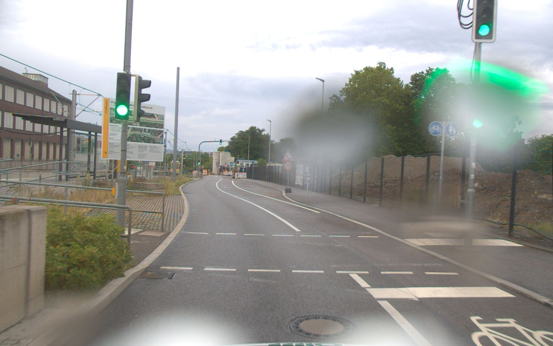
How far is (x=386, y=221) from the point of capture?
547 inches

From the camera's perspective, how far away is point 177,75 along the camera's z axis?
137ft

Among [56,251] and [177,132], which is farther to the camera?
[177,132]

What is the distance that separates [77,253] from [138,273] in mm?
1550

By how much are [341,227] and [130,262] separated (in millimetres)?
6907

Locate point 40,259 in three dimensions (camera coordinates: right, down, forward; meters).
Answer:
(-2.35, 0.82, 4.54)

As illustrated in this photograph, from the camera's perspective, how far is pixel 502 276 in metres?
6.62

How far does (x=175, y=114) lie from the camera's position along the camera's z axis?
137 ft

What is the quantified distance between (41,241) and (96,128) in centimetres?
2274

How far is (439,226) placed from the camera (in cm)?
1293

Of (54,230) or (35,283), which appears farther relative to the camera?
(54,230)

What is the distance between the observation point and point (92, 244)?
556 cm

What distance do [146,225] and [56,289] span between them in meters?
6.61

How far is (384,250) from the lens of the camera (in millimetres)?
9287

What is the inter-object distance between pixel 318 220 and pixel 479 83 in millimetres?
6967

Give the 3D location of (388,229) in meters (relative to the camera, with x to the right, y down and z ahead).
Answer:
(2.78, 1.47, 12.07)

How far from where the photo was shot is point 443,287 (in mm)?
6201

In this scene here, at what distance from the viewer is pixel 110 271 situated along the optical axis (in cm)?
587

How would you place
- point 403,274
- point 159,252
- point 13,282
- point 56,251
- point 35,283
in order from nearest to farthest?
point 13,282
point 35,283
point 56,251
point 403,274
point 159,252

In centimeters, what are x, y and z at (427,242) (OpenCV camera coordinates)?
(316, 148, 1002)

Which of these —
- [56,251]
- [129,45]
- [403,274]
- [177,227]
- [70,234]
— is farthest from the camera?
[177,227]

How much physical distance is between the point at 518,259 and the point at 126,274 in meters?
6.42
